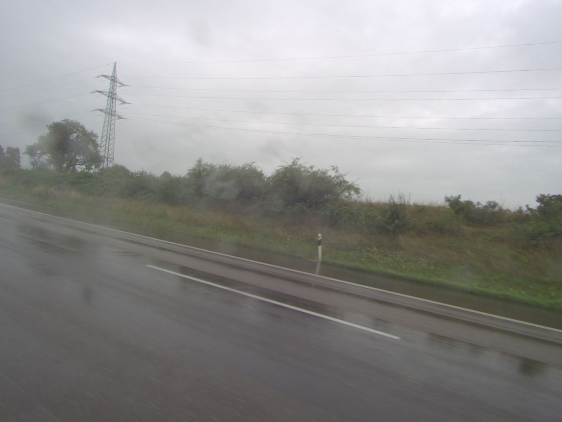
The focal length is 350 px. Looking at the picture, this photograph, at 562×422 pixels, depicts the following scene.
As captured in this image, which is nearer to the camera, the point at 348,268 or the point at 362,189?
the point at 348,268

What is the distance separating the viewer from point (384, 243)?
1689 centimetres

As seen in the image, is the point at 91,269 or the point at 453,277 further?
the point at 453,277

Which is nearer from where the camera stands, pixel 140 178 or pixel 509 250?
pixel 509 250

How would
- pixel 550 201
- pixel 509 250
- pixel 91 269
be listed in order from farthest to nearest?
pixel 550 201, pixel 509 250, pixel 91 269

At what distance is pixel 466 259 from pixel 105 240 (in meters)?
14.2

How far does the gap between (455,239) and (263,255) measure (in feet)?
30.1

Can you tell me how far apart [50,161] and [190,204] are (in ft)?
202

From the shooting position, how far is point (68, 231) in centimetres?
1270

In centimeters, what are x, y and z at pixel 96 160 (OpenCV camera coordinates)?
(-3773, -1001, 7265)

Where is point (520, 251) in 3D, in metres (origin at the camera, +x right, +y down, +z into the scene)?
(10.35, 1.70, 14.58)

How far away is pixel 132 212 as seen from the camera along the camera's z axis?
2651cm

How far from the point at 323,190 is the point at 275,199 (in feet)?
12.2

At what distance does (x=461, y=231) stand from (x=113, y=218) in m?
20.6

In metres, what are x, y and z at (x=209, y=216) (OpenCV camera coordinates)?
(-4.81, 0.38, 23.48)

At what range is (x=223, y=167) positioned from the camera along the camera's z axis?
90.4 feet

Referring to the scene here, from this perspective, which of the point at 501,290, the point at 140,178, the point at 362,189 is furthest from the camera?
the point at 140,178

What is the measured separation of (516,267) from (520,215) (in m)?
4.43

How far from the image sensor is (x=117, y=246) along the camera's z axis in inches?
428

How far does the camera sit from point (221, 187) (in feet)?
89.8

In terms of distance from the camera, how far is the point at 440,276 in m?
13.6

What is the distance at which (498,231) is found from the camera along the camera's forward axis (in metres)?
16.6

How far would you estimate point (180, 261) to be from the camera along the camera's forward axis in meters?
9.47
